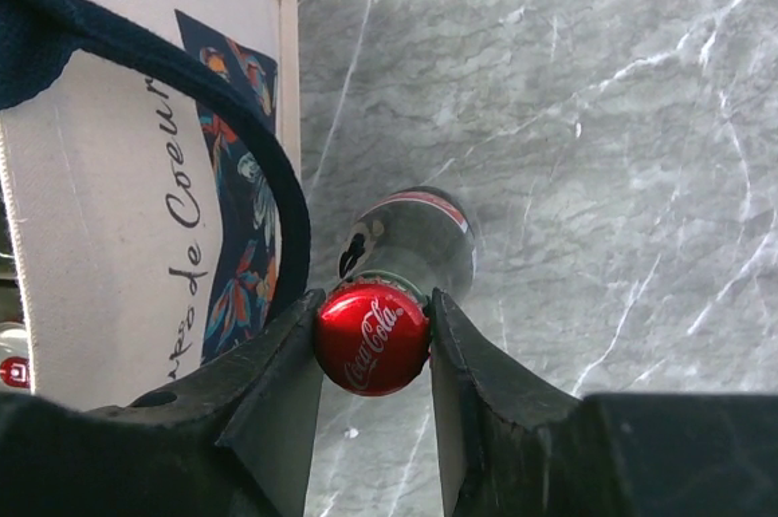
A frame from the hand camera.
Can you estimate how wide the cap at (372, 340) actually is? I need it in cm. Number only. 2.6
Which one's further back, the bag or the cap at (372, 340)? bag
